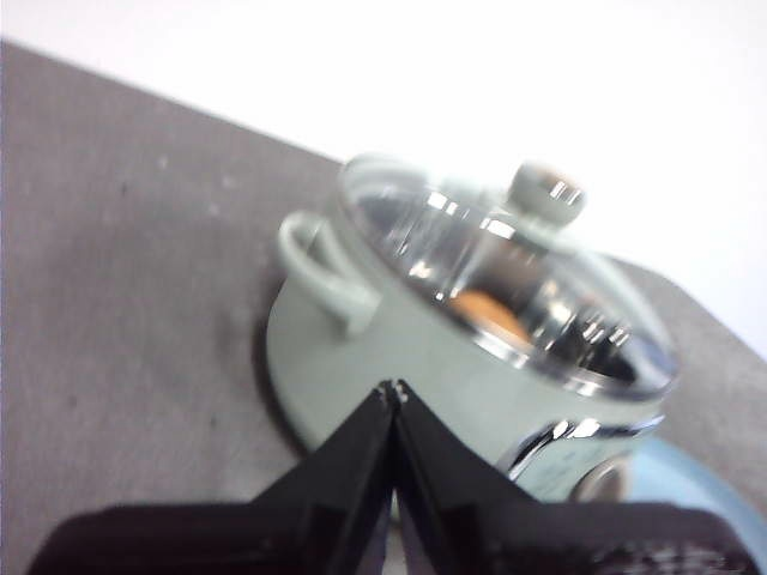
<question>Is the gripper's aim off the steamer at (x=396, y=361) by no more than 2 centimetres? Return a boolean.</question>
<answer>False</answer>
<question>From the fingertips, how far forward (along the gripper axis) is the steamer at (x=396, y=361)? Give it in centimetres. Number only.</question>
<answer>11.6</answer>
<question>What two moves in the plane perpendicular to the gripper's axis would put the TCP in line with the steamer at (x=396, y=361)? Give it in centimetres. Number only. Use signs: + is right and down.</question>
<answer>0.2, 5.2</answer>
